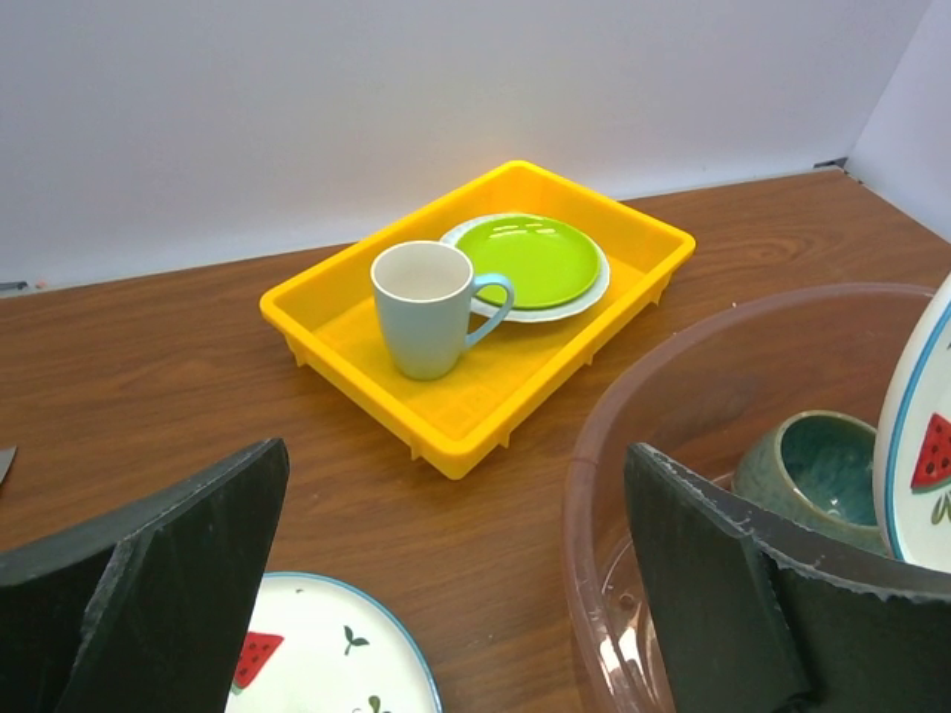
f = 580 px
After flipping this image so left swaps with right, is the white plate near (332, 652) on the right or left? Return JSON.
Answer: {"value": "right"}
If I add a logo on one half, which half keeps it off the part of the white plate near (332, 652), right or left? Return JSON.
Answer: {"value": "right"}
